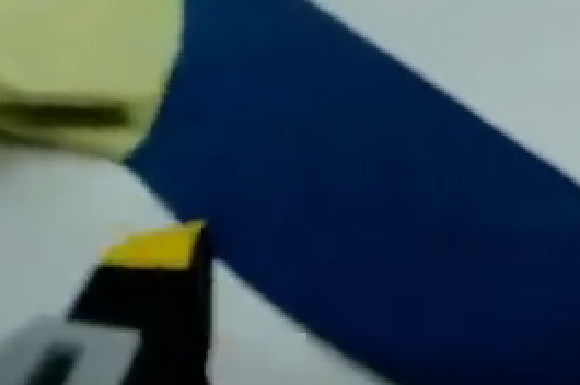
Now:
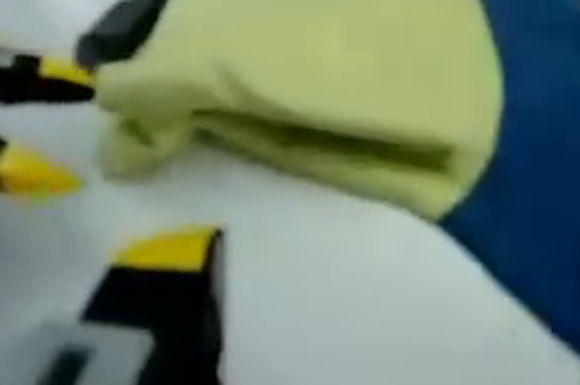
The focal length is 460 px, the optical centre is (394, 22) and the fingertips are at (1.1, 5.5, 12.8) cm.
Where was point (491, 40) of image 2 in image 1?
[181, 16]
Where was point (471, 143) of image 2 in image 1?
[147, 99]
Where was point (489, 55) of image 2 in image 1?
[176, 28]
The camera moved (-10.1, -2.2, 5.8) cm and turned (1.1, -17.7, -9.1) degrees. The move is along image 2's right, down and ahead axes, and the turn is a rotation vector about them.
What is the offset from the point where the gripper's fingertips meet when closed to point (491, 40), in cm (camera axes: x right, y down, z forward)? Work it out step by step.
Match in image 1: (181, 16)
Lens distortion: too large to triangulate
Depth ≈ 25.5 cm
Right of the camera = (x - centre x) · depth / focal length = (491 - 394) · 25.5 / 460 = 5.4 cm
Down from the camera = (y - centre y) · depth / focal length = (40 - 22) · 25.5 / 460 = 1.0 cm
Offset = (right, down, depth) - fingertips = (5.4, 1.0, 25.5) - (1.1, 5.5, 12.8) = (4.3, -4.5, 12.7) cm
If I closed now, would that point be between the fingertips? no
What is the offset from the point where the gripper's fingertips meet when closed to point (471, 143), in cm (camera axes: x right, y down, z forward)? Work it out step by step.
Match in image 1: (147, 99)
Lens distortion: too large to triangulate
Depth ≈ 19.9 cm
Right of the camera ≈ 3.5 cm
Down from the camera ≈ 5.4 cm
Offset = (right, down, depth) - fingertips = (3.5, 5.4, 19.9) - (1.1, 5.5, 12.8) = (2.4, -0.1, 7.1) cm
If I closed now, would that point be between the fingertips? no
